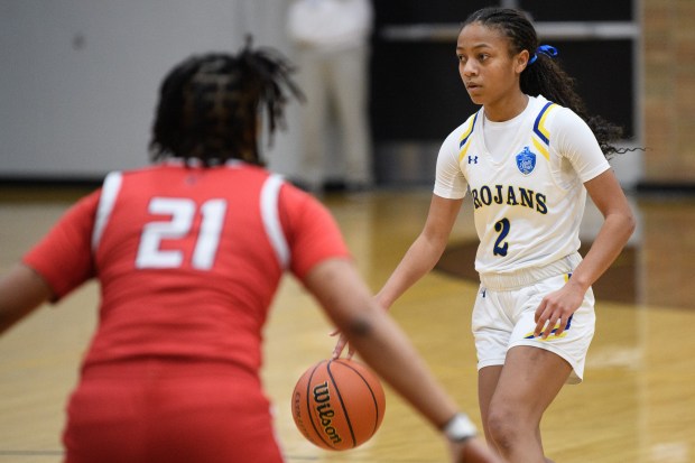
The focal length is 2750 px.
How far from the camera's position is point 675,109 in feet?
98.8

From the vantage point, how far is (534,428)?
26.0 feet

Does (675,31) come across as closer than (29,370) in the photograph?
No

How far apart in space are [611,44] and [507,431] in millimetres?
23202

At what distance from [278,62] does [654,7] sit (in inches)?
967

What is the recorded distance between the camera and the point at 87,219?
5359 millimetres

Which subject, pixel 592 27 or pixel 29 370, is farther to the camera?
pixel 592 27

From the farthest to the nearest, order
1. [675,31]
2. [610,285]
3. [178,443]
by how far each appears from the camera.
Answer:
[675,31] → [610,285] → [178,443]

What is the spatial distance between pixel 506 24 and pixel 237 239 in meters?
3.39

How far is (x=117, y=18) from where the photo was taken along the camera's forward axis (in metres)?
33.1

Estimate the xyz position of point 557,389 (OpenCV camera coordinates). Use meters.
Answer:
(0.62, 0.47, 8.16)

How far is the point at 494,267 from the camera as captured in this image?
848 cm

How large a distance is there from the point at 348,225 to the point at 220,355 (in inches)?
806

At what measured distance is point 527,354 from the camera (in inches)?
318

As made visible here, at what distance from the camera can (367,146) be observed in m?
31.2

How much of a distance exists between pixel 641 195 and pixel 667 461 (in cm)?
1959

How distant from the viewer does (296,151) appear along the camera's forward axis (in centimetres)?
3195

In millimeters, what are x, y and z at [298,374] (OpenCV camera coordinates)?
(-248, 729, 13977)

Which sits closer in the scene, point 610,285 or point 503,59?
point 503,59

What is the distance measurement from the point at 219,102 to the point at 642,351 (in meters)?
9.74

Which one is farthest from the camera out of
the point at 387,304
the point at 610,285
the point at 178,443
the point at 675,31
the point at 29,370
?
the point at 675,31

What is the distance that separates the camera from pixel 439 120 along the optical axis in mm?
31969

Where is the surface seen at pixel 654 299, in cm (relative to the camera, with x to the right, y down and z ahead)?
(203, 45, 1823)
